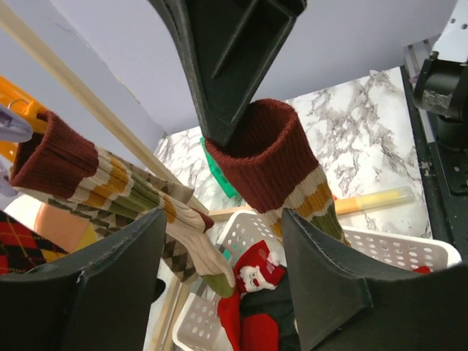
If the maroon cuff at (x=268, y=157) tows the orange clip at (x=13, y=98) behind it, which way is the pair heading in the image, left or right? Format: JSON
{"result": "right"}
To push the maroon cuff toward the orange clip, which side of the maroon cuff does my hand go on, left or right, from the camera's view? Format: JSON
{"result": "right"}
